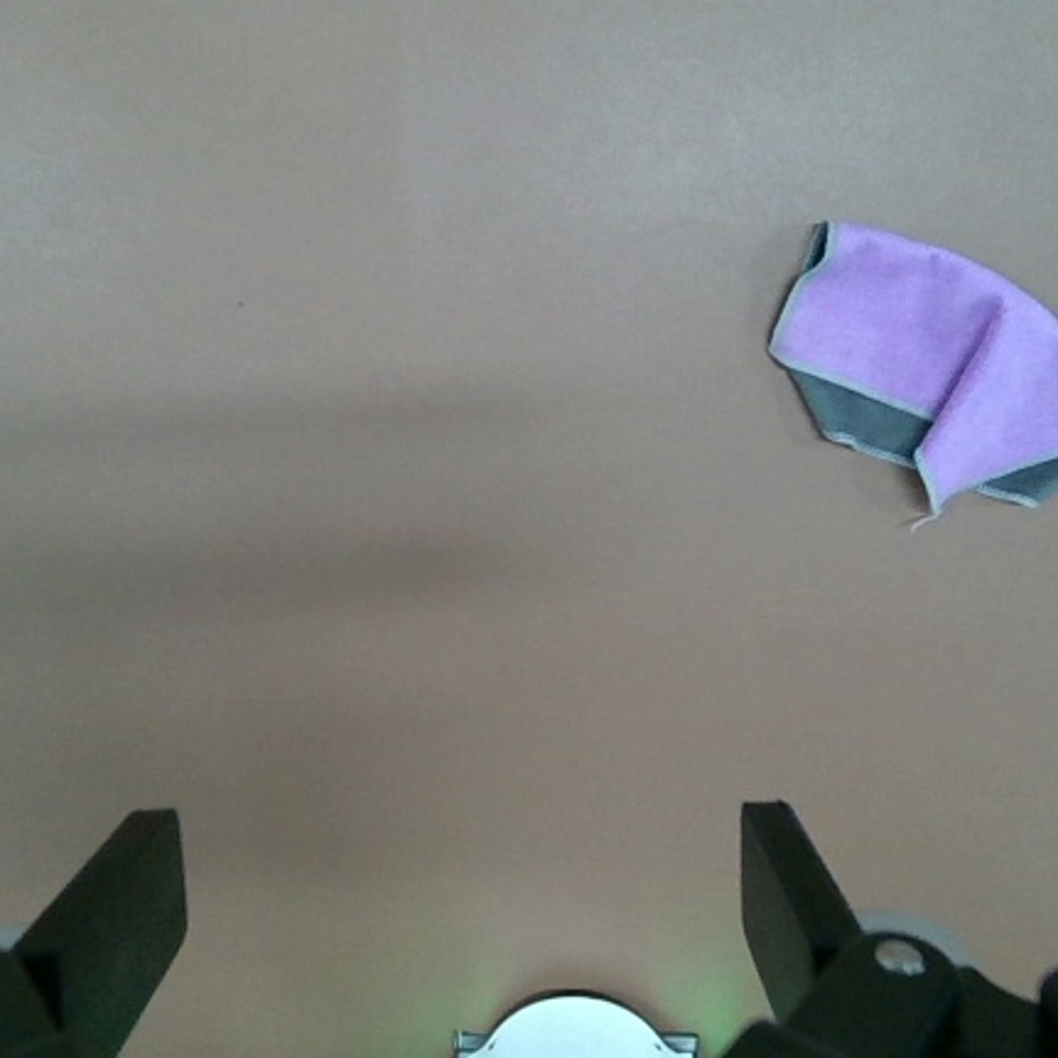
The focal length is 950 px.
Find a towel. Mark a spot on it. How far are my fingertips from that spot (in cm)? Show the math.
Where the fingertips would meet: pixel (466, 818), depth ≈ 16.4 cm
Towel: pixel (924, 359), depth ≈ 58.2 cm
Forward = object depth − fingertip depth = 58.2 − 16.4 = 41.8 cm
Right of the fingertips ≈ 25.4 cm
Down from the fingertips ≈ -12.9 cm
Distance = √(forward² + right² + down²) = √(41.8² + 25.4² + (-12.9)²) = 50.6 cm
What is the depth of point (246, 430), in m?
0.623
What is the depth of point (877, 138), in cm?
56.3
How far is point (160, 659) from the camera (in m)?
0.661
